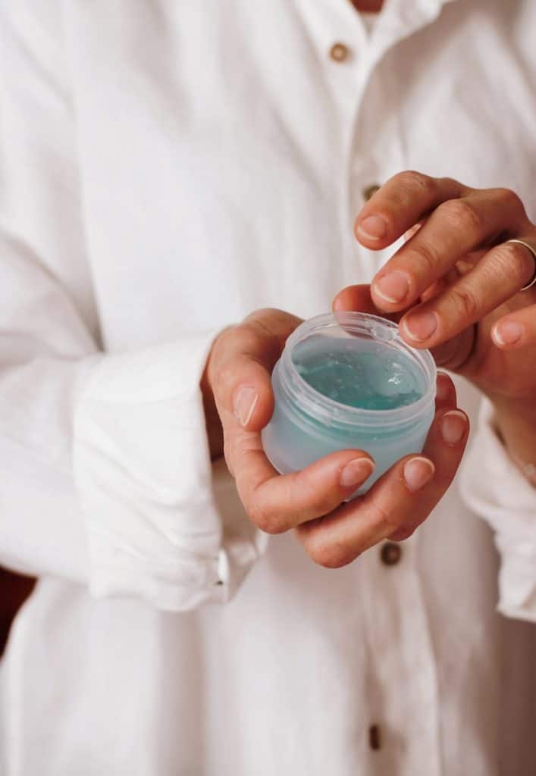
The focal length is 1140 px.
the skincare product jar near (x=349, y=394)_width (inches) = 2.8
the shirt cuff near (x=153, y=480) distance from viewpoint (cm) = 50.5
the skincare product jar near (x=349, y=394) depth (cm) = 44.0
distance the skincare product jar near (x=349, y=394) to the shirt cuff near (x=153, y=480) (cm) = 11.1
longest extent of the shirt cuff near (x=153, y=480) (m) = 0.116
